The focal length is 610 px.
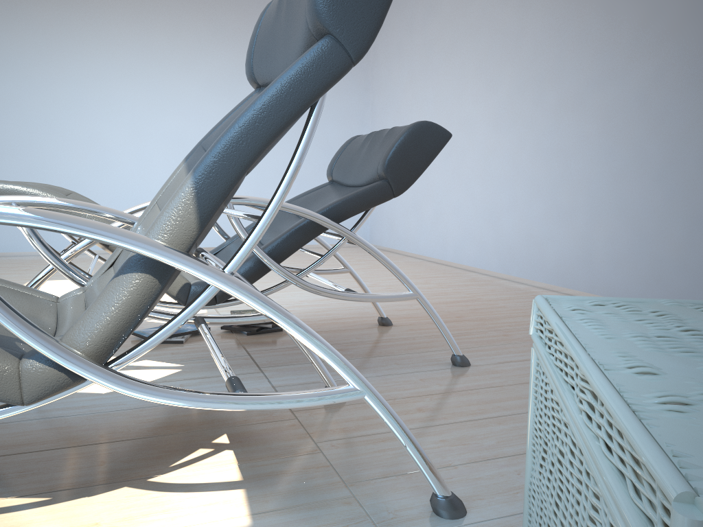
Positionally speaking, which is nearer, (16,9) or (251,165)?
(251,165)

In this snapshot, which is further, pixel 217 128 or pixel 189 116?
pixel 189 116

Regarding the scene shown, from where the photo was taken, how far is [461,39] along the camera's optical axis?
5281 mm

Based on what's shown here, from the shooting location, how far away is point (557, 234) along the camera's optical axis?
4.18 meters

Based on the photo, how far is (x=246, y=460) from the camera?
1.56 m

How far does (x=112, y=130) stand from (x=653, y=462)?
6.68 metres

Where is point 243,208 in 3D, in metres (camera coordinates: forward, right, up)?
(6.90, -1.22, 0.62)

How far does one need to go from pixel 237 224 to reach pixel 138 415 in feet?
2.23

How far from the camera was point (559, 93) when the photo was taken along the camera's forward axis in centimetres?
411

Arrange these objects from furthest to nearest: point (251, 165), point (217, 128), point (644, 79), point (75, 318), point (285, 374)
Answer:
point (644, 79)
point (285, 374)
point (217, 128)
point (75, 318)
point (251, 165)

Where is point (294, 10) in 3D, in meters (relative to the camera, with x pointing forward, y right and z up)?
(1.37, -0.13, 0.57)

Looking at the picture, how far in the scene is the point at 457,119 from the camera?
5382mm

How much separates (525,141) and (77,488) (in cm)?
389

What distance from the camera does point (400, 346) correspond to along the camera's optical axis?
2702 millimetres

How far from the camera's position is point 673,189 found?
328 centimetres

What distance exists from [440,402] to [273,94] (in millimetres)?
1246

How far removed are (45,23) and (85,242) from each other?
521cm

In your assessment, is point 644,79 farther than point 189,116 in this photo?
No

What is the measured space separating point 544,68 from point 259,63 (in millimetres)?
3153

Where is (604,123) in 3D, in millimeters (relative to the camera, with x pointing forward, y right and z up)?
(3737, 1553, 862)

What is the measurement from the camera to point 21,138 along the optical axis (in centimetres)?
606

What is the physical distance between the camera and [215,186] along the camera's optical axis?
1109mm

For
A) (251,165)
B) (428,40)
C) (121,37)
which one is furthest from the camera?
(121,37)
